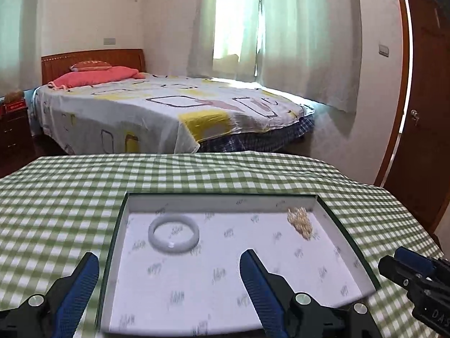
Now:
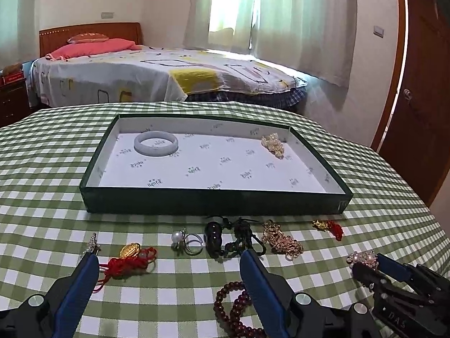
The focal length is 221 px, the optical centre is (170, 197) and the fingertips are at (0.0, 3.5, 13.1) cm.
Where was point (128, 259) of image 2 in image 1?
out of view
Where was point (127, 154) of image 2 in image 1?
[142, 251]
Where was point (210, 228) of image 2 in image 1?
out of view
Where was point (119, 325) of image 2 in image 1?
out of view
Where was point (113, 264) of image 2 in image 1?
out of view
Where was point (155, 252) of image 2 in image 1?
out of view
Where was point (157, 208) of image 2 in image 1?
[183, 336]
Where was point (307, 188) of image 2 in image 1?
[335, 280]
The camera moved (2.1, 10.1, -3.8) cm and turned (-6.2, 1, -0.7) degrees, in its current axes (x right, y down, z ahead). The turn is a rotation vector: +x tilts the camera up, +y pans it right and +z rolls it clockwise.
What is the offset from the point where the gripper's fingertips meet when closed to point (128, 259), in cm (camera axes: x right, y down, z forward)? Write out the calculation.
Same point in image 1: out of view, so can't triangulate
Estimated depth ≈ 17.2 cm
Right of the camera ≈ -3.4 cm
Down from the camera ≈ 5.0 cm
Offset = (right, down, depth) − fingertips = (-3.4, 5.0, 17.2) − (0.0, 3.5, 13.1) = (-3.4, 1.5, 4.1) cm
Is that point where the fingertips would close? no
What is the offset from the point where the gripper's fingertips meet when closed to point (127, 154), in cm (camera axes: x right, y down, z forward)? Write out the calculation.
Same point in image 1: (142, 251)
Lens distortion: small
Corrected for the turn = (142, 251) rotated by (6.2, -1, 0.7) degrees = (138, 226)
Disparity in y = 226 − 154 = 72 px
Pixels from centre = 226 − 197 = 29 px
Depth = (focal length × move down − pixels from centre × move ahead) / disparity = (221 × 10.1 − 29 × (-3.8)) / 72 = (2232.1 − (-110.2)) / 72 = 2342.3 / 72 = 32.5 cm
Right of the camera ≈ -6.4 cm
Down from the camera ≈ -6.5 cm
Offset = (right, down, depth) − fingertips = (-6.4, -6.5, 32.5) − (0.0, 3.5, 13.1) = (-6.4, -10.0, 19.4) cm
Is that point where the fingertips would close? no
